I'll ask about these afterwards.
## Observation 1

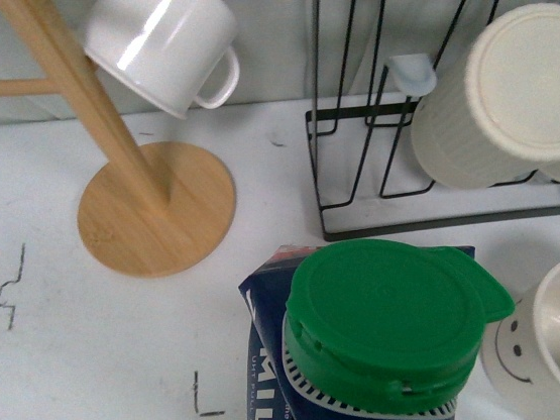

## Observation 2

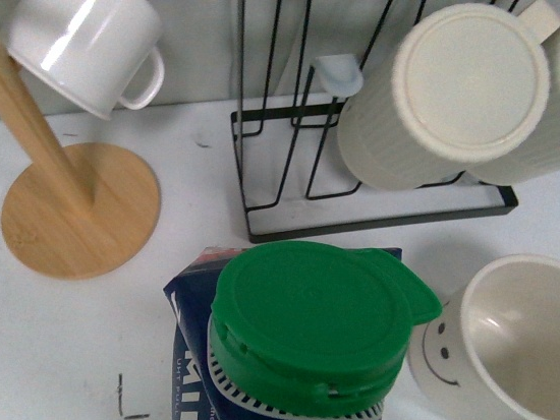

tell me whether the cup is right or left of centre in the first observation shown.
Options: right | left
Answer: left
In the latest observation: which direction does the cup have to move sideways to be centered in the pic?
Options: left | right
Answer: right
